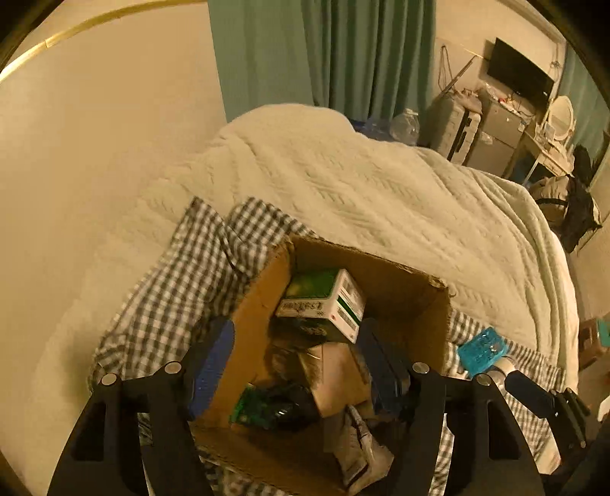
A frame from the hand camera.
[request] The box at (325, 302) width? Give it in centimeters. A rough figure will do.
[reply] 11 centimeters
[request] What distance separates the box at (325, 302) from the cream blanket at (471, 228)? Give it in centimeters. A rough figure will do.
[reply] 39 centimeters
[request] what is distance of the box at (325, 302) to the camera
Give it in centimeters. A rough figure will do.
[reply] 27 centimeters
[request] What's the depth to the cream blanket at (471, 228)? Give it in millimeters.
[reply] 413 millimeters
